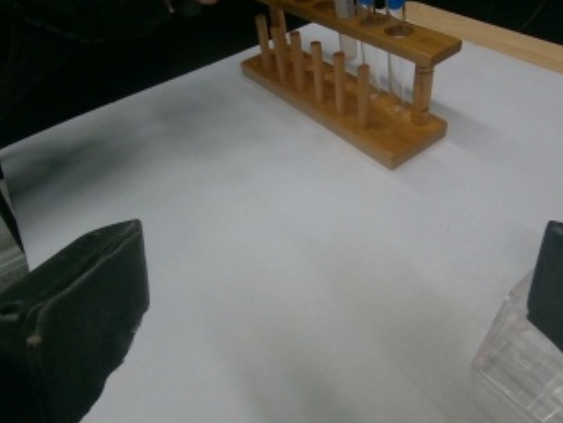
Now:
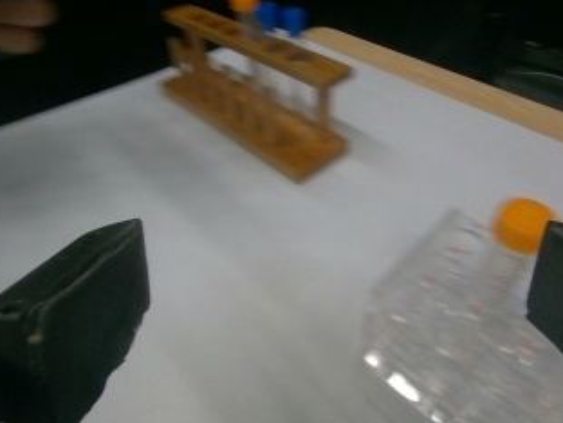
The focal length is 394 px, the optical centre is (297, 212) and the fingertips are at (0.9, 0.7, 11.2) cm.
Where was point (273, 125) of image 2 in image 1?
[364, 106]
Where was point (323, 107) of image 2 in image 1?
[423, 85]
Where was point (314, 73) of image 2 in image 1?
[417, 47]
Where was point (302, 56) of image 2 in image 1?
[402, 30]
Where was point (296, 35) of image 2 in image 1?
[399, 6]
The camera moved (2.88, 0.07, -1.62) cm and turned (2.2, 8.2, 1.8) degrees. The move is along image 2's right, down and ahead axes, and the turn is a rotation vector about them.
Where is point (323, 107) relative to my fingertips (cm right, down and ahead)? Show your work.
Match in image 1: (423, 85)
Lens distortion: small
Corrected for the turn = (423, 85) rotated by (-2.2, -8.2, -1.8) degrees = (359, 103)
Disparity in x = 359 - 323 = 36 px
Pixels from centre = 359 - 297 = 62 px
Depth = (focal length * move right - pixels from centre * move ahead) / disparity = (394 * 2.88 - 62 * (-1.62)) / 36 = (1134.72 - (-100.44)) / 36 = 1235.16 / 36 = 34.3 cm
Right of the camera = (x - centre x) * depth / focal length = (323 - 297) * 34.3 / 394 = 2.3 cm
Down from the camera = (y - centre y) * depth / focal length = (107 - 212) * 34.3 / 394 = -9.1 cm
Offset = (right, down, depth) - fingertips = (2.3, -9.1, 34.3) - (0.9, 0.7, 11.2) = (1.4, -9.8, 23.1) cm
Would the fingertips close on that exact spot? no
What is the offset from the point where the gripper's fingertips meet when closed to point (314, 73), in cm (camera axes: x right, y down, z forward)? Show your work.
Match in image 1: (417, 47)
Lens distortion: small
Corrected for the turn = (417, 47) rotated by (-2.2, -8.2, -1.8) degrees = (352, 67)
Disparity in x = 352 - 314 = 38 px
Pixels from centre = 352 - 297 = 55 px
Depth = (focal length * move right - pixels from centre * move ahead) / disparity = (394 * 2.88 - 55 * (-1.62)) / 38 = (1134.72 - (-89.1)) / 38 = 1223.82 / 38 = 32.2 cm
Right of the camera = (x - centre x) * depth / focal length = (314 - 297) * 32.2 / 394 = 1.4 cm
Down from the camera = (y - centre y) * depth / focal length = (73 - 212) * 32.2 / 394 = -11.4 cm
Offset = (right, down, depth) - fingertips = (1.4, -11.4, 32.2) - (0.9, 0.7, 11.2) = (0.5, -12.1, 21.0) cm
Would the fingertips close on that exact spot? no
